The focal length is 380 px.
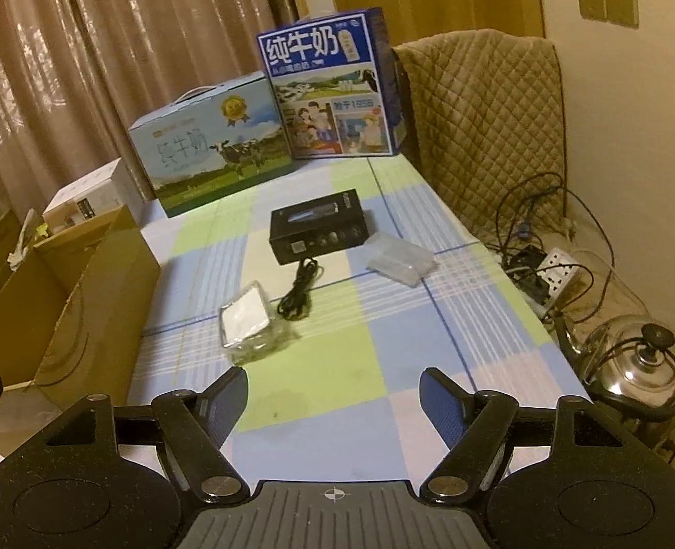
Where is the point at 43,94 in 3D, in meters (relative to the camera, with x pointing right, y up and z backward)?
(-1.296, 0.805, -1.206)

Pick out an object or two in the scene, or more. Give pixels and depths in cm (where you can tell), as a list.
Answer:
- black box (320, 234): 49.2 cm
- clear plastic case (400, 263)
- black cable (299, 289)
- padded chair (485, 105): 74.7 cm
- steel kettle (638, 369): 41.3 cm

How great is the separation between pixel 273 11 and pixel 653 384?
160.6 cm

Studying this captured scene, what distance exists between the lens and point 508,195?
2.848ft

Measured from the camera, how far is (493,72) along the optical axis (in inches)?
28.05

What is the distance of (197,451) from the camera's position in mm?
66

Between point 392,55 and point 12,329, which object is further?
point 392,55

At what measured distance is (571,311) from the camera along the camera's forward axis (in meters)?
0.710

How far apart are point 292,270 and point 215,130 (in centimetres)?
33.5

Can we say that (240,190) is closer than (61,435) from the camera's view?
No

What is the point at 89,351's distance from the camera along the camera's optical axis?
34.1cm

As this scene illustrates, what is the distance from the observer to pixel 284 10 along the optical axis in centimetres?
124.1

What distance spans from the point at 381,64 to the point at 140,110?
4.134ft

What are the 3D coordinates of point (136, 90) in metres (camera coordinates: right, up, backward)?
(-0.846, 0.783, -1.342)

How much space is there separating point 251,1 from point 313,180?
1.039 m

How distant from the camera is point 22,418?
27.1cm

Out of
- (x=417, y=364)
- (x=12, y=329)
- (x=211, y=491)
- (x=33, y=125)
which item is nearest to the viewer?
(x=211, y=491)

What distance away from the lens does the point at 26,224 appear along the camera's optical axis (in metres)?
1.057
